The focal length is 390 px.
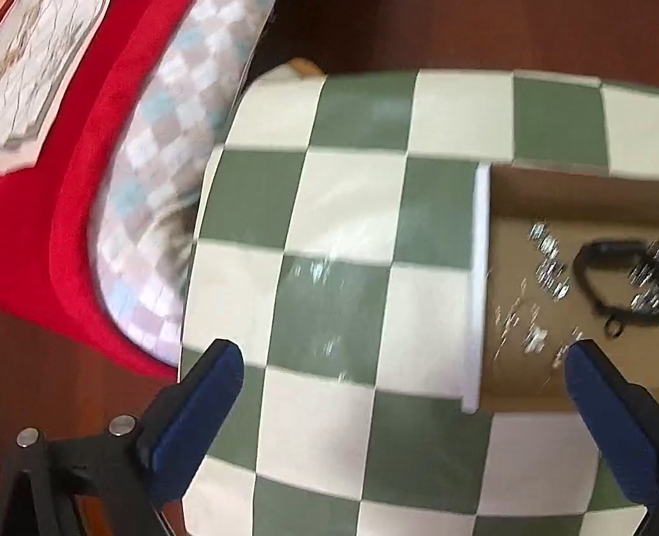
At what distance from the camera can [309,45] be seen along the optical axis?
0.857m

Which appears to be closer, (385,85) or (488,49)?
(385,85)

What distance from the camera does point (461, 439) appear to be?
0.711 feet

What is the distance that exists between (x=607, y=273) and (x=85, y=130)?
44.0 cm

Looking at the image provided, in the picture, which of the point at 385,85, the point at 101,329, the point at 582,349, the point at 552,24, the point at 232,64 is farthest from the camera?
the point at 552,24

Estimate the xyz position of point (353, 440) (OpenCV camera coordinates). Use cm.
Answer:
(1.1, 11.1, 23.5)

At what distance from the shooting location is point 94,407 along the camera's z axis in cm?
82.8

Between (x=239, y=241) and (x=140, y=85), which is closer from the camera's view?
(x=239, y=241)

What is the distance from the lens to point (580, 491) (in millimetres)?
185

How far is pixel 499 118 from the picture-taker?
24.8 centimetres

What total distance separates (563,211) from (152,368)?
40.2 centimetres

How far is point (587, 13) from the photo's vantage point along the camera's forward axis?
678mm

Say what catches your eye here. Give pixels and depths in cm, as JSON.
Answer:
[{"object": "bed", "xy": [98, 50], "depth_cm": 32.6}]

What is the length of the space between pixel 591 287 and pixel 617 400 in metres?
0.159

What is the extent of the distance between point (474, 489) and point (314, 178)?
23.9cm

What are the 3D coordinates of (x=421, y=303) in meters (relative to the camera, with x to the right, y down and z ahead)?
(0.057, 0.023, 0.240)

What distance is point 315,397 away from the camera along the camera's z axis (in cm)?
24.7

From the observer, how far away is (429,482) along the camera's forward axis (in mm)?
217
